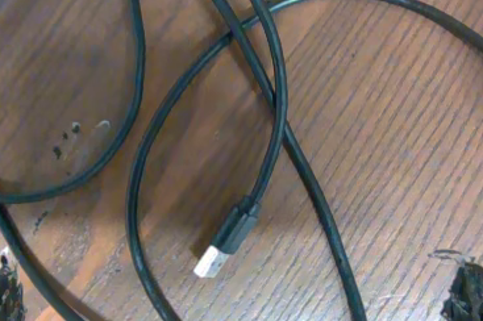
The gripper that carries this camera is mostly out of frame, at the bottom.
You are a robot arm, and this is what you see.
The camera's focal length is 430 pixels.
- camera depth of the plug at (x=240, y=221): 6.3 in
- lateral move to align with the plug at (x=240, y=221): 0.2 in to the right
